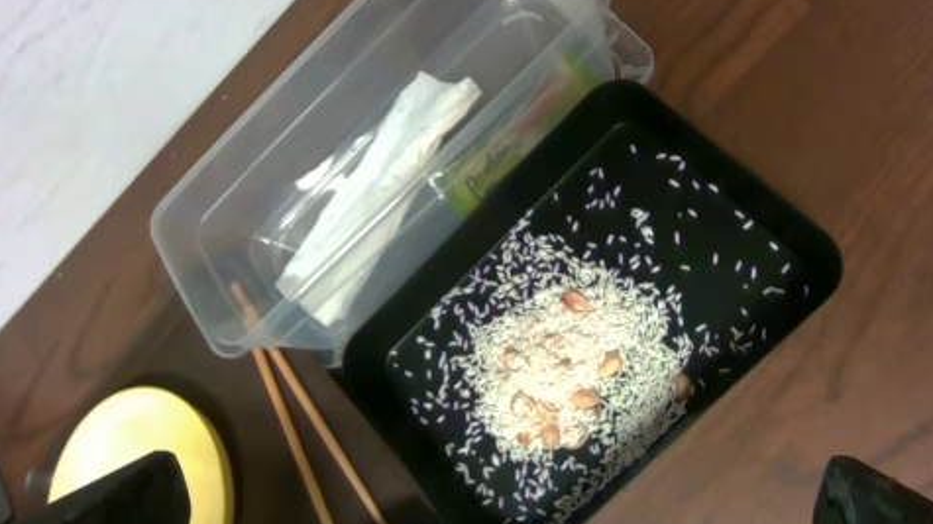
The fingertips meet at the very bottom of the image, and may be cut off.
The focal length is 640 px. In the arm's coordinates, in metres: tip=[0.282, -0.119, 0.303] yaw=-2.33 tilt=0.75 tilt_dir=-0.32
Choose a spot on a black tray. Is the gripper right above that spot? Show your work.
Black tray: pixel (749, 262)
Where the gripper would land: (687, 452)
Offset right in the picture ~ 0.043 m
Offset up in the picture ~ 0.112 m
Picture right, in the arm's axes = (cos(yaw), sin(yaw)) = (cos(-2.33), sin(-2.33)) = (-0.688, -0.725)
Picture up, in the arm's axes = (-sin(yaw), cos(yaw)) = (0.725, -0.688)
Move = offset right * picture right + offset up * picture up = 0.043 * (-0.688, -0.725) + 0.112 * (0.725, -0.688) = (0.052, -0.108) m
Target = tip + move = (0.282, -0.119) + (0.052, -0.108) = (0.334, -0.227) m
Distance to move = sqrt(0.052**2 + (-0.108)**2) = 0.120 m
Lined up (within 0.02 m)? 0.120 >= 0.02, so no
